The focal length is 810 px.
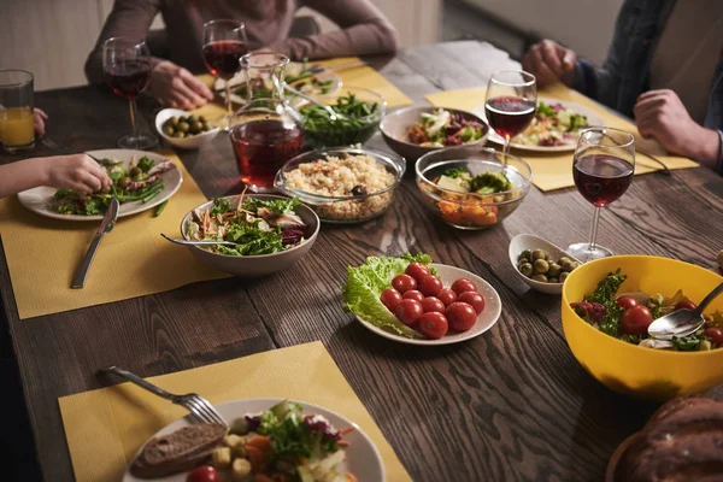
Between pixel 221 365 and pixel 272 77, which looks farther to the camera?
pixel 272 77

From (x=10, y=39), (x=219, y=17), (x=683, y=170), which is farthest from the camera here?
(x=10, y=39)

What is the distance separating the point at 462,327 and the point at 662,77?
1.76m

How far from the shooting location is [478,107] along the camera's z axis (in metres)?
2.21

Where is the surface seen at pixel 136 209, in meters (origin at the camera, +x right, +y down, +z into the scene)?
(-0.47, -0.07, 1.68)

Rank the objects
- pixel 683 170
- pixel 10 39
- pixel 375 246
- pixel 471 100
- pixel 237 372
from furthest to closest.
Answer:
pixel 10 39, pixel 471 100, pixel 683 170, pixel 375 246, pixel 237 372

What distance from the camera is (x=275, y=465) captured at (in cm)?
97

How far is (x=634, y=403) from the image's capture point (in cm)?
115

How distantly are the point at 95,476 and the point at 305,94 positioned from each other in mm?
1377

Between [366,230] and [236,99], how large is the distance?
0.78 m

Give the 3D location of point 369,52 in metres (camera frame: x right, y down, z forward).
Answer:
(0.03, -0.62, 2.66)

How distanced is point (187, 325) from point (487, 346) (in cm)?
49

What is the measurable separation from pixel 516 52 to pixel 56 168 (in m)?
4.44

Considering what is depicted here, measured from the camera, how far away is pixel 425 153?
1.87 m

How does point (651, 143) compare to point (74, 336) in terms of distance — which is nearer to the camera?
point (74, 336)

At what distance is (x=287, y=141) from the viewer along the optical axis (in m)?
1.77

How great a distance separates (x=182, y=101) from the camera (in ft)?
7.24

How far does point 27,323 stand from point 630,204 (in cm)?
123

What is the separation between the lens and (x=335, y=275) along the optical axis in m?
1.48

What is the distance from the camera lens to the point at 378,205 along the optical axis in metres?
1.65

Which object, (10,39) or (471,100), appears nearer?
(471,100)

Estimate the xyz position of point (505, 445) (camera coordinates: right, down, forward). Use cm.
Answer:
(19, 27, 107)

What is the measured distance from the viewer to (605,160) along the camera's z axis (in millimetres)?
1448
